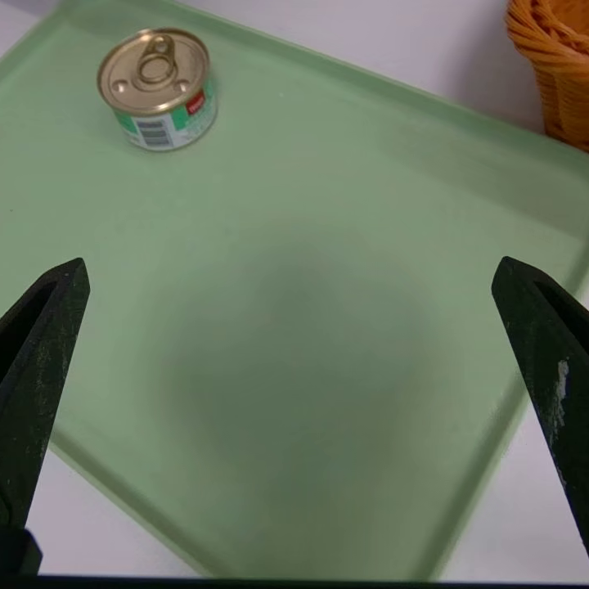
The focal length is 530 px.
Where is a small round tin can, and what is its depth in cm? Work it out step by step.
Location: (153, 74)
Edges: (131, 37), (196, 138)
Size in pixels = √((196 - 131)² + (138 - 37)²) = 120 px
Real size ≈ 7.3 cm
Depth = focal length · real size / size in pixels = 530 · 7.3 / 120 = 32.2 cm
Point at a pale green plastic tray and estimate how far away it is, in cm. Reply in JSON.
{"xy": [291, 406], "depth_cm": 24.6}
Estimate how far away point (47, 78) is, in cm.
36.6
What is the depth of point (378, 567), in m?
0.21
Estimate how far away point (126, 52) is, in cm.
31.3
